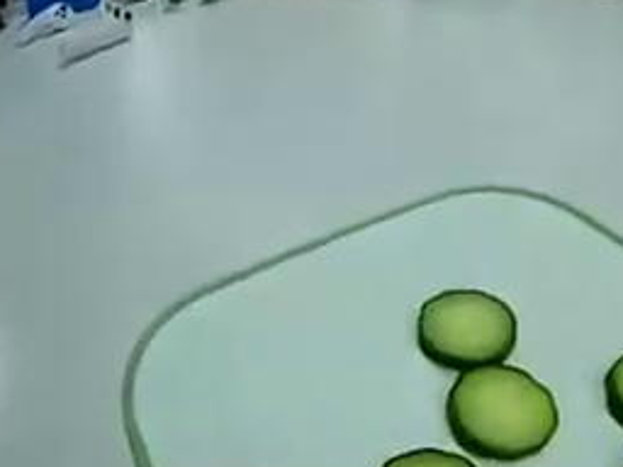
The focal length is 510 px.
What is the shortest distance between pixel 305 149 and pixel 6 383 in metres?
0.202

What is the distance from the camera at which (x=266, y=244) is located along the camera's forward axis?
227mm

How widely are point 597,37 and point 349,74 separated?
315 mm

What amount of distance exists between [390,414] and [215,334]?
0.230 ft

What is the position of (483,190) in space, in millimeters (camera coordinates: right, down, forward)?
(81, -21, 234)

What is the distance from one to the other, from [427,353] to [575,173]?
155mm

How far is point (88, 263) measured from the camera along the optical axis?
0.233 m

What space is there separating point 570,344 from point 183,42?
1.801 feet

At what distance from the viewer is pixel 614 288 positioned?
0.169 m

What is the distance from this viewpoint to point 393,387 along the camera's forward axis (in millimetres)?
150

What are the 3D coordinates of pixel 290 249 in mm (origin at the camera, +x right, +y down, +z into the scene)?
(-9, 7, 221)

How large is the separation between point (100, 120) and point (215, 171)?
0.543 feet

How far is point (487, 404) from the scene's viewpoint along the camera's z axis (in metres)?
0.134

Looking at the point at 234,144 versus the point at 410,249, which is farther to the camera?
the point at 234,144

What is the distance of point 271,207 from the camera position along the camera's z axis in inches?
9.86

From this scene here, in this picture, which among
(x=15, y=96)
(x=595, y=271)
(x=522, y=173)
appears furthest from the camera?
(x=15, y=96)

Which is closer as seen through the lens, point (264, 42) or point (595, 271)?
point (595, 271)

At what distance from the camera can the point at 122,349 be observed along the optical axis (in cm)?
18.5

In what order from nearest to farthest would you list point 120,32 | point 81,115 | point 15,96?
point 81,115, point 15,96, point 120,32

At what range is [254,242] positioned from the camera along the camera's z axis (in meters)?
0.230

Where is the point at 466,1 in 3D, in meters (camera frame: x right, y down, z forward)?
(0.205, -0.335, 0.655)

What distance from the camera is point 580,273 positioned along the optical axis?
7.03 inches

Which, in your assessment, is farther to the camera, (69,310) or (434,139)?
(434,139)
